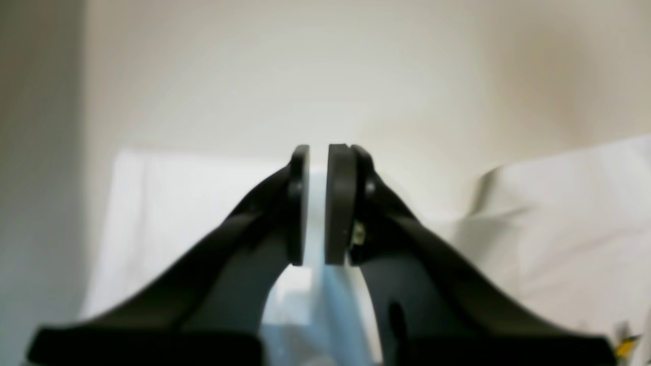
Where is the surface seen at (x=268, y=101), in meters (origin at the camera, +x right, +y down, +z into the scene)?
(-0.038, -0.051, 0.167)

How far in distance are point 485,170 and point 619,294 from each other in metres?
0.099

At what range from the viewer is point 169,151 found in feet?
0.531

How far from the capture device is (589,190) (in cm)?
16.3

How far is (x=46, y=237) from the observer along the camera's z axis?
157 millimetres

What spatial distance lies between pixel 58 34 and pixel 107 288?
0.161 meters

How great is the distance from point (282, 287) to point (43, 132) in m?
0.171

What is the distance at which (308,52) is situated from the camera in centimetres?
17.0

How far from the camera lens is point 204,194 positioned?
0.160m

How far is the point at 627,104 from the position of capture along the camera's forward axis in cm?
17.1

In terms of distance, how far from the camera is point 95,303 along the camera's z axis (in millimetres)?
151

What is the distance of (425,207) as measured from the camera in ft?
0.518

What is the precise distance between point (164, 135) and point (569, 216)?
0.809 ft

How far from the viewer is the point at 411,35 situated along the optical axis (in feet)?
0.566

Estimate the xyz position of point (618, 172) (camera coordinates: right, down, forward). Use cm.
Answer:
(16.8, -0.8, 15.9)

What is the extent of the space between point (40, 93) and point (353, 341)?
0.237 m

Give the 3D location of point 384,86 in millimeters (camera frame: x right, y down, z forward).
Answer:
(33, -61, 169)

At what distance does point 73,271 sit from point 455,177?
225 mm
